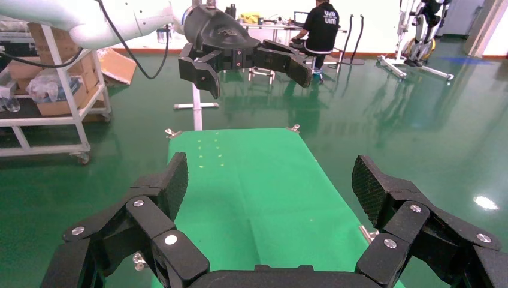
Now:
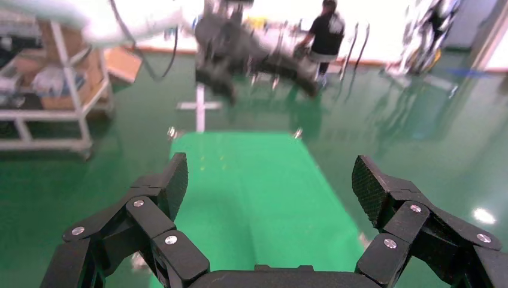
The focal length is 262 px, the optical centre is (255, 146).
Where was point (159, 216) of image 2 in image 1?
on the gripper
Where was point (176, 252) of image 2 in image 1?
on the gripper
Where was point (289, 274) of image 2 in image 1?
on the gripper
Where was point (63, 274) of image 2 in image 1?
on the gripper
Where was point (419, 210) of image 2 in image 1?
on the gripper
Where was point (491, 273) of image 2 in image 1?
on the gripper
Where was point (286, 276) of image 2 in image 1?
on the gripper
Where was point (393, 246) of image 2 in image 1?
on the gripper
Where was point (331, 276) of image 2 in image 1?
on the gripper
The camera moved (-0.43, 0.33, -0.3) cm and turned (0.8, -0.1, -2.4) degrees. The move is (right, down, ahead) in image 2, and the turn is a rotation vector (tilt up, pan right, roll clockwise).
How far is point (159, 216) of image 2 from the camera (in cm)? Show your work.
Same point in image 1: it moves with the camera, so can't triangulate
Estimated depth ~ 9.2 cm
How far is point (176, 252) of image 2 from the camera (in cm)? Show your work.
Same point in image 1: it moves with the camera, so can't triangulate
Estimated depth ~ 7.7 cm
